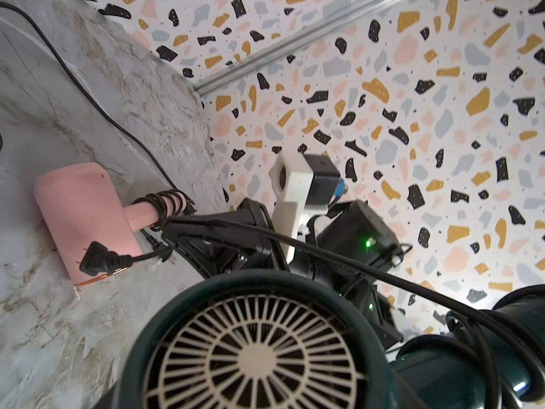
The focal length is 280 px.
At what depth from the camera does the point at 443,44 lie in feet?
2.344

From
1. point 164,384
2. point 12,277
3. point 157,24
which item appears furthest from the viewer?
point 157,24

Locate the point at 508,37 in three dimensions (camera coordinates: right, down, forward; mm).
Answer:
(532, -352, 687)

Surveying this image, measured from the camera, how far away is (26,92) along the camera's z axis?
308 mm

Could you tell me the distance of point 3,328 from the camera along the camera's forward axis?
0.232 meters

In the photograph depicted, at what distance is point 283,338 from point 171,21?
26.03 inches

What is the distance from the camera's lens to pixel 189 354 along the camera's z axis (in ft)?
0.228

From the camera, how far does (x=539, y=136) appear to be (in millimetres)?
681

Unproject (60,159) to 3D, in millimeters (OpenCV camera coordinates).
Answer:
(-255, -50, 327)

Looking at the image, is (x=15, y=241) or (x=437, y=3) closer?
(x=15, y=241)

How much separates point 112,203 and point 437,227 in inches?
28.96

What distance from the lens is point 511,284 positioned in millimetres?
704

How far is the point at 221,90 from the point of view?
0.824 m

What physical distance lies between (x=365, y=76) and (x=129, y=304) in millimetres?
720

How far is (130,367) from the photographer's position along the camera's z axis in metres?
0.063

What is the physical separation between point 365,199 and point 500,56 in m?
0.419

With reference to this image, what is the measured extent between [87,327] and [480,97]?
885 mm

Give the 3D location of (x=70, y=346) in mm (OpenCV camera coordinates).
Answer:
(-217, 142, 282)

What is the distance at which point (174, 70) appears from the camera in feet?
2.185

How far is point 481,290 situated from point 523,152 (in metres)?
0.319

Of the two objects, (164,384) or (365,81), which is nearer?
(164,384)

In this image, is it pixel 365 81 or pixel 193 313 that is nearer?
pixel 193 313

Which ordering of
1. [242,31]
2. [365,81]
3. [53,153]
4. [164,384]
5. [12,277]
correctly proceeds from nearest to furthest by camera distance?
[164,384], [12,277], [53,153], [242,31], [365,81]
